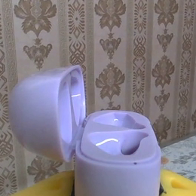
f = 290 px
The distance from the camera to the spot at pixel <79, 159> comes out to 7cm.
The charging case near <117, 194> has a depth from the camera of 6cm.
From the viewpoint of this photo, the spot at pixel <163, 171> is 9cm away.
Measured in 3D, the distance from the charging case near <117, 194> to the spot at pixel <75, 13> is 46cm.
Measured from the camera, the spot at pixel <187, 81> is 69cm away.
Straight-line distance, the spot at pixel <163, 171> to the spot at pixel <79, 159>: 3cm.
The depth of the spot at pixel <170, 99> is 68cm.
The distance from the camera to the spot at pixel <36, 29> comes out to 46cm.
